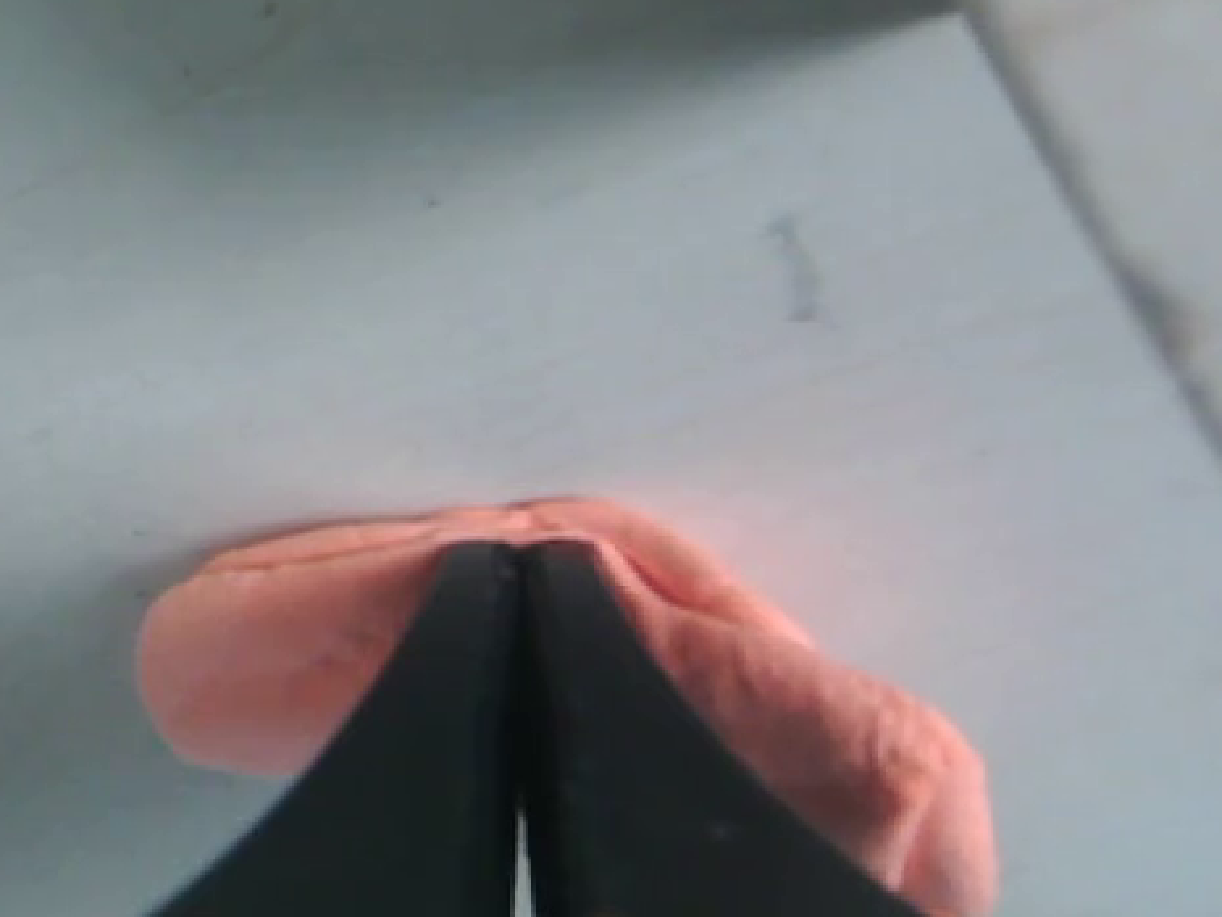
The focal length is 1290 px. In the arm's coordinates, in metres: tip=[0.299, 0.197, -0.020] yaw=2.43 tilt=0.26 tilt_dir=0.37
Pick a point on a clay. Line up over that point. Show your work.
Clay: at (261, 658)
Going straight down, the gripper lands at: (523, 645)
Gap right in the image ≈ -0.021 m
Gap up in the image ≈ 0.007 m
Image right, in the arm's axes = (cos(yaw), sin(yaw)) = (cos(2.43), sin(2.43)) = (-0.757, 0.653)
Image up, in the arm's axes = (-sin(yaw), cos(yaw)) = (-0.653, -0.757)
Move = gap right * image right + gap up * image up = -0.021 * (-0.757, 0.653) + 0.007 * (-0.653, -0.757) = (0.011, -0.019) m
Target = tip + move = (0.299, 0.197) + (0.011, -0.019) = (0.310, 0.178) m
Distance to move = sqrt(0.011^2 + (-0.019)^2) = 0.022 m
Lined up to begin with (within 0.02 m)? 0.022 >= 0.02, so no
